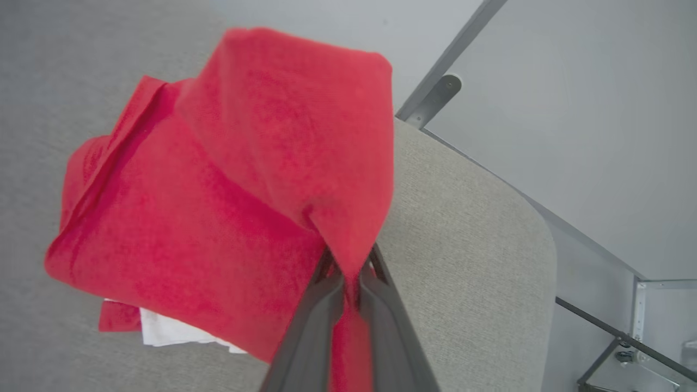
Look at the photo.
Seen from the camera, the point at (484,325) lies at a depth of 25.7 cm.
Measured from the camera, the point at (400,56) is 45.8 cm away.
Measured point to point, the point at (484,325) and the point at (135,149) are 32.9 cm apart.
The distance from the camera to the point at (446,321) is 24.8 cm.
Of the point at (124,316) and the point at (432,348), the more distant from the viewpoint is the point at (432,348).
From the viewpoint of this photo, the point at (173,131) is 17.7 cm away.
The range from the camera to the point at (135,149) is 17.9 cm.
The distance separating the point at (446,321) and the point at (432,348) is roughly 2.7 cm.
